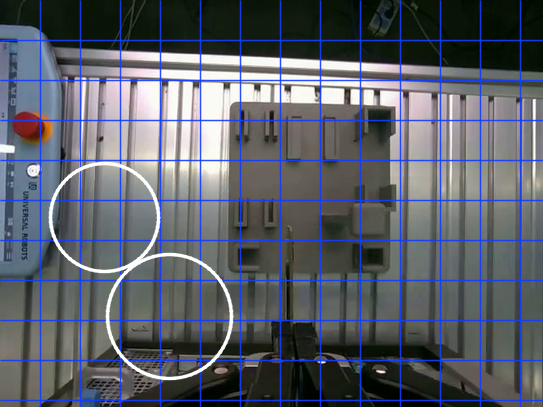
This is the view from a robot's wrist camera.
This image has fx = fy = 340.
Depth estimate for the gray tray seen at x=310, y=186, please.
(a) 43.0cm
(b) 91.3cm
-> (a)
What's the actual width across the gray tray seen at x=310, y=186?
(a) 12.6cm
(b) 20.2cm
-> (b)
